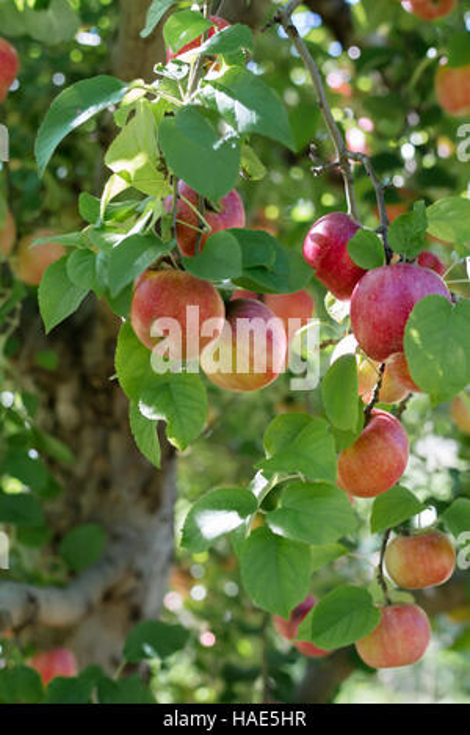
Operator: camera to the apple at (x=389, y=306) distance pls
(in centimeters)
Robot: 95.6
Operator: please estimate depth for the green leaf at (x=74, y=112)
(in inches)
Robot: 36.2
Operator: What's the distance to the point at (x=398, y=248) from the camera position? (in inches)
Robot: 38.7
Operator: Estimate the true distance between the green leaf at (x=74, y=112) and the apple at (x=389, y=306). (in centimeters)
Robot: 26.8
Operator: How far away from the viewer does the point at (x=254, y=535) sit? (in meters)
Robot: 0.981
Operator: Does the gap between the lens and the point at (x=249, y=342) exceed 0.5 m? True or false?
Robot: true
